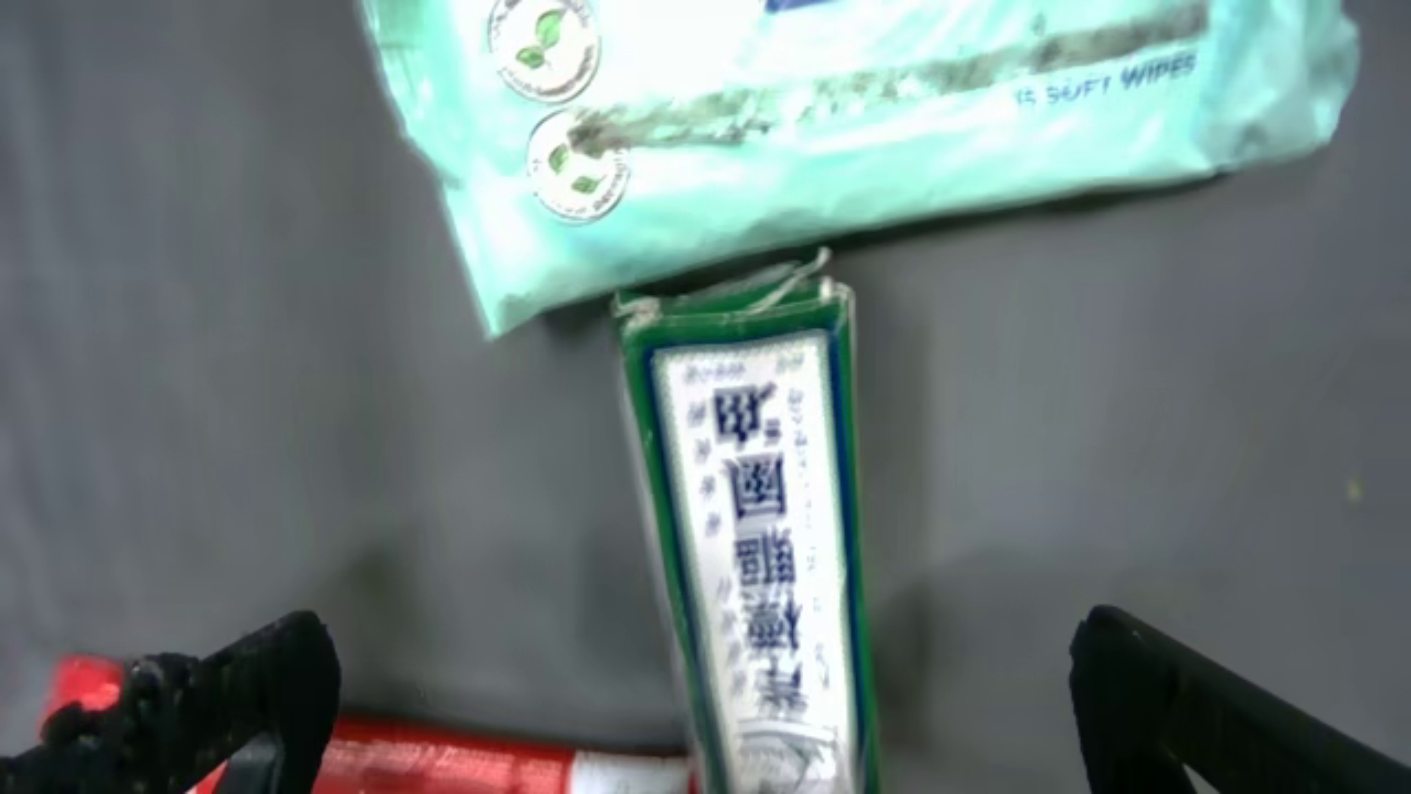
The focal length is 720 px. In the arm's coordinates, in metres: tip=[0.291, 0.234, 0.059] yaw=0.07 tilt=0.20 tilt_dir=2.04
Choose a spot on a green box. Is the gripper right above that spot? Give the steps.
Green box: pixel (750, 554)
Spot straight below the gripper: (707, 598)
Offset right in the picture ≈ 0.007 m
Offset up in the picture ≈ 0.008 m
Picture right, in the arm's axes = (cos(yaw), sin(yaw)) = (cos(0.07), sin(0.07)) = (0.998, 0.070)
Picture up, in the arm's axes = (-sin(yaw), cos(yaw)) = (-0.070, 0.998)
Move = offset right * picture right + offset up * picture up = 0.007 * (0.998, 0.070) + 0.008 * (-0.070, 0.998) = (0.006, 0.008) m
New position = tip + move = (0.291, 0.234) + (0.006, 0.008) = (0.297, 0.242) m
Distance to move = sqrt(0.006^2 + 0.008^2) = 0.010 m
Lined up (within 0.02 m)? 0.010 < 0.02, so yes
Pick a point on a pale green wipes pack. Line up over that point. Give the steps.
Pale green wipes pack: pixel (882, 111)
Spot straight below the gripper: (707, 598)
Offset right in the picture ≈ 0.022 m
Offset up in the picture ≈ 0.069 m
Picture right, in the arm's axes = (cos(yaw), sin(yaw)) = (cos(0.07), sin(0.07)) = (0.998, 0.070)
Picture up, in the arm's axes = (-sin(yaw), cos(yaw)) = (-0.070, 0.998)
Move = offset right * picture right + offset up * picture up = 0.022 * (0.998, 0.070) + 0.069 * (-0.070, 0.998) = (0.017, 0.070) m
New position = tip + move = (0.291, 0.234) + (0.017, 0.070) = (0.308, 0.304) m
Distance to move = sqrt(0.017^2 + 0.070^2) = 0.072 m
Lined up already (within 0.02 m)? 0.072 >= 0.02, so no
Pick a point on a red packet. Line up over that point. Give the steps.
Red packet: pixel (444, 759)
Spot straight below the gripper: (707, 598)
Offset right in the picture ≈ -0.057 m
Offset up in the picture ≈ -0.058 m
Picture right, in the arm's axes = (cos(yaw), sin(yaw)) = (cos(0.07), sin(0.07)) = (0.998, 0.070)
Picture up, in the arm's axes = (-sin(yaw), cos(yaw)) = (-0.070, 0.998)
Move = offset right * picture right + offset up * picture up = -0.057 * (0.998, 0.070) + (-0.058) * (-0.070, 0.998) = (-0.053, -0.062) m
New position = tip + move = (0.291, 0.234) + (-0.053, -0.062) = (0.238, 0.172) m
Distance to move = sqrt((-0.053)^2 + (-0.062)^2) = 0.082 m
Lined up already (within 0.02 m)? 0.082 >= 0.02, so no
